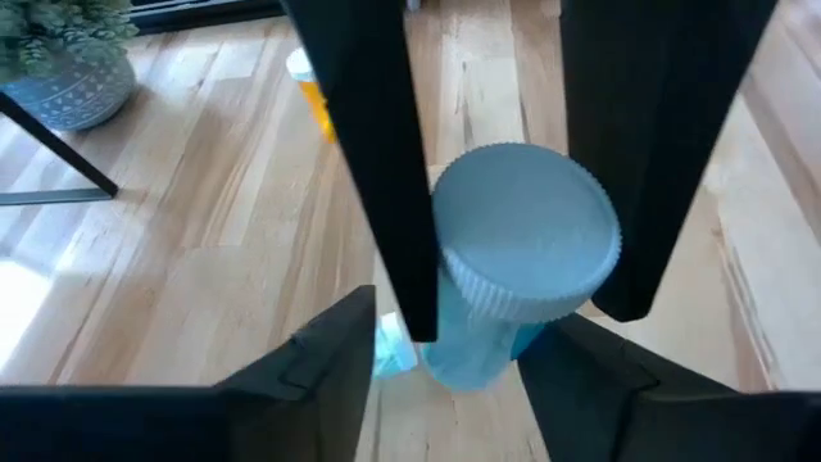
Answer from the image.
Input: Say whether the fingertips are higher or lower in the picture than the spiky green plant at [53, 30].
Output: The fingertips are lower in the picture.
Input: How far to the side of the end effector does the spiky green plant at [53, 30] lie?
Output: Should be 258 millimeters left.
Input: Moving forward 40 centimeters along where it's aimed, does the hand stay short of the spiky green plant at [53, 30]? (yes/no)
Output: No
